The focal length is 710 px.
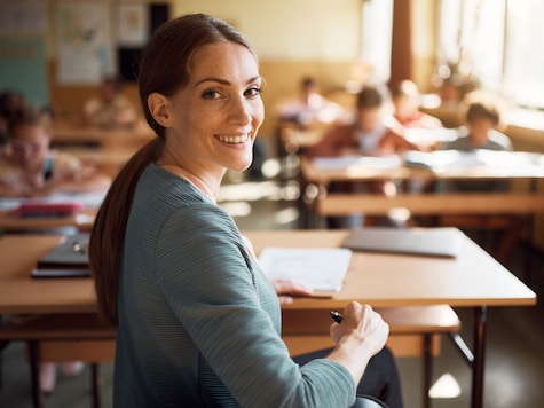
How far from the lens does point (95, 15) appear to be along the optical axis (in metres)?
10.4

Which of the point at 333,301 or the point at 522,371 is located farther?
the point at 522,371

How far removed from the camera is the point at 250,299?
1029 millimetres

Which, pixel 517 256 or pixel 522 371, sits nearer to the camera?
pixel 522 371

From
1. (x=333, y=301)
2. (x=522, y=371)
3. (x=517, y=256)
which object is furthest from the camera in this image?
(x=517, y=256)

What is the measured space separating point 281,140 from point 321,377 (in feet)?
19.8

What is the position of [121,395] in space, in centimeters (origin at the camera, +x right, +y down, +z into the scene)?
(-26, 33, 125)

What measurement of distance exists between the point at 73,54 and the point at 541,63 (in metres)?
7.27

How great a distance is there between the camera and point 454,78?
22.3 feet

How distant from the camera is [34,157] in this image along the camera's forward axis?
3.33 m

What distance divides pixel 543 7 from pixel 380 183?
7.08 ft

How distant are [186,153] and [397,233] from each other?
1048mm

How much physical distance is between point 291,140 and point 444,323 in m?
3.99

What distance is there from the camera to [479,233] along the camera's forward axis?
16.5 ft

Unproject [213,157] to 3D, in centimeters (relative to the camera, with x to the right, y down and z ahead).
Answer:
(-10, -8, 124)

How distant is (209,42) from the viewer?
1.18m

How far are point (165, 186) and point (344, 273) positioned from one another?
73 centimetres

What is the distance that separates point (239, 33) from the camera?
1246 millimetres

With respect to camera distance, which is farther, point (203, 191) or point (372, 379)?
point (372, 379)

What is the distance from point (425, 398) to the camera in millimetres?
2304

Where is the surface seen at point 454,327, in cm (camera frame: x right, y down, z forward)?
(49, 33, 192)

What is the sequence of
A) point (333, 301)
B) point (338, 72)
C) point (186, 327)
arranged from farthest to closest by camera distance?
point (338, 72)
point (333, 301)
point (186, 327)

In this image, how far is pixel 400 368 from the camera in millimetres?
2925
